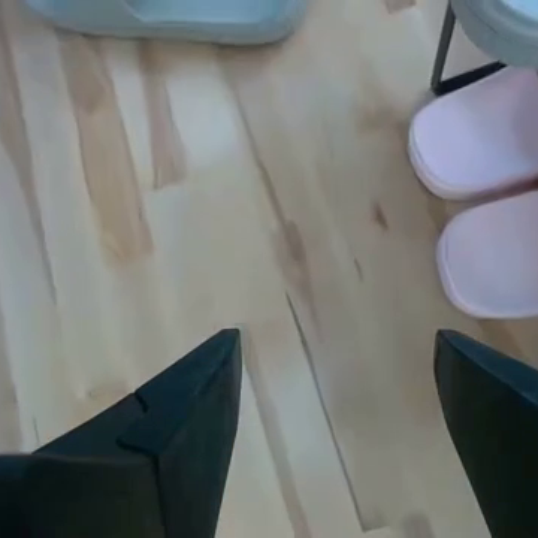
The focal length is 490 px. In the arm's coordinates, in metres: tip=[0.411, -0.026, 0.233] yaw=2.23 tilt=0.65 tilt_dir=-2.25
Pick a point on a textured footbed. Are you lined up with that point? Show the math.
Textured footbed: at (534, 254)
Going straight down, the gripper lands at: (378, 385)
Offset right in the picture ≈ 0.106 m
Offset up in the picture ≈ 0.083 m
Picture right, in the arm's axes = (cos(yaw), sin(yaw)) = (cos(2.23), sin(2.23)) = (-0.612, 0.790)
Picture up, in the arm's axes = (-sin(yaw), cos(yaw)) = (-0.790, -0.612)
Move = offset right × picture right + offset up × picture up = 0.106 × (-0.612, 0.790) + 0.083 × (-0.790, -0.612) = (-0.130, 0.033) m
Target = tip + move = (0.411, -0.026) + (-0.130, 0.033) = (0.281, 0.007) m
Distance to move = √((-0.130)² + 0.033²) = 0.134 m
Lined up (within 0.02 m)? 0.134 ≥ 0.02, so no
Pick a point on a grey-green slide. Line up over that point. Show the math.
Grey-green slide: at (214, 21)
Going straight down, the gripper lands at: (378, 385)
Offset right in the picture ≈ -0.121 m
Offset up in the picture ≈ 0.287 m
Picture right, in the arm's axes = (cos(yaw), sin(yaw)) = (cos(2.23), sin(2.23)) = (-0.612, 0.790)
Picture up, in the arm's axes = (-sin(yaw), cos(yaw)) = (-0.790, -0.612)
Move = offset right × picture right + offset up × picture up = -0.121 × (-0.612, 0.790) + 0.287 × (-0.790, -0.612) = (-0.153, -0.271) m
Target = tip + move = (0.411, -0.026) + (-0.153, -0.271) = (0.258, -0.297) m
Distance to move = √((-0.153)² + (-0.271)²) = 0.311 m
Already lined up (within 0.02 m)? 0.311 ≥ 0.02, so no
